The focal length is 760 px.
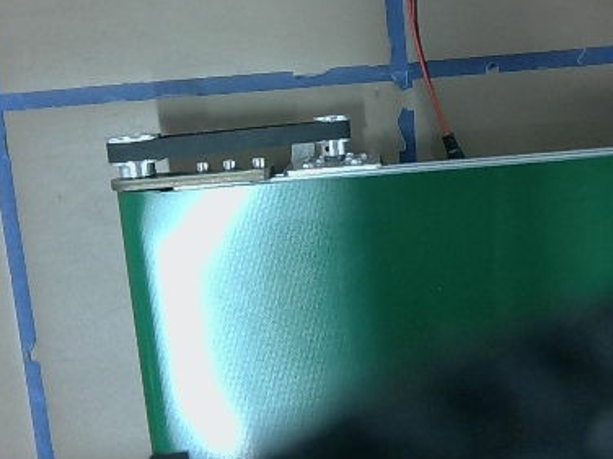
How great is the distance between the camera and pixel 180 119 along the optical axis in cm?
44.6

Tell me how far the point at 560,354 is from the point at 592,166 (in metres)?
0.215

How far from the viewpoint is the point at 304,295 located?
390 mm

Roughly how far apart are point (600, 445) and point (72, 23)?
1.207ft

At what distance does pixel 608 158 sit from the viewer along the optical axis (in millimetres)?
365

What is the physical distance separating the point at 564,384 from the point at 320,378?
0.236 metres

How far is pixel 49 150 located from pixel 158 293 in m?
0.125

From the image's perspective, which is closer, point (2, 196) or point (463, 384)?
point (463, 384)

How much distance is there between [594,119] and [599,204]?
81 millimetres

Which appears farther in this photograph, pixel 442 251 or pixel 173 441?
pixel 173 441

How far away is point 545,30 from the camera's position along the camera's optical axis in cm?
42.1

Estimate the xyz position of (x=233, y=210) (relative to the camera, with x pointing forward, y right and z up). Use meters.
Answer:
(0.383, -0.036, 0.010)

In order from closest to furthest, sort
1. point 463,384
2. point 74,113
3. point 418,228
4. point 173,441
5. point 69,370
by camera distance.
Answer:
point 463,384 < point 418,228 < point 173,441 < point 74,113 < point 69,370

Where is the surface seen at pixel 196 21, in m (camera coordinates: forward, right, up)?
(0.434, -0.063, 0.119)

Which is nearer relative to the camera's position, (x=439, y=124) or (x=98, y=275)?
(x=439, y=124)

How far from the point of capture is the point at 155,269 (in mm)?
392

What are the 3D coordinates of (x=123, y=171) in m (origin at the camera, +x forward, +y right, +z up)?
(0.386, -0.092, 0.029)

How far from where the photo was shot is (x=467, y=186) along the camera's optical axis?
373 mm

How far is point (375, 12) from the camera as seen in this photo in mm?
425

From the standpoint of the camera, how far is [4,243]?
1.539 feet

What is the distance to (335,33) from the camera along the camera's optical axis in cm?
42.9

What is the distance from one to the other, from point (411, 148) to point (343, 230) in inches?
3.39

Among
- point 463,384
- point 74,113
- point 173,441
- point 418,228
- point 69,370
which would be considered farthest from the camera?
point 69,370
